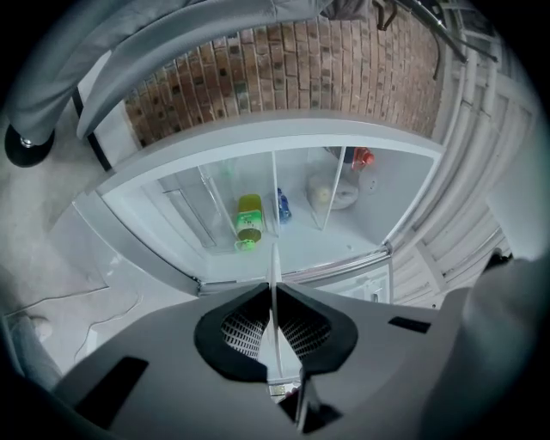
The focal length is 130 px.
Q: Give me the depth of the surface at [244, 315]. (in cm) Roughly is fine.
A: It's about 7 centimeters away.
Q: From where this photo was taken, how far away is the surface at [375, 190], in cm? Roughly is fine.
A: Its depth is about 44 centimeters.
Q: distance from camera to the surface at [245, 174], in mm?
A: Roughly 605 millimeters.
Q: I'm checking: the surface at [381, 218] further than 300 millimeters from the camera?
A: Yes.
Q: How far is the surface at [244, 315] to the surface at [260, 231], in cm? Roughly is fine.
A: Just about 42 centimeters.
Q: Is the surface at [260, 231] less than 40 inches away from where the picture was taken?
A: Yes.
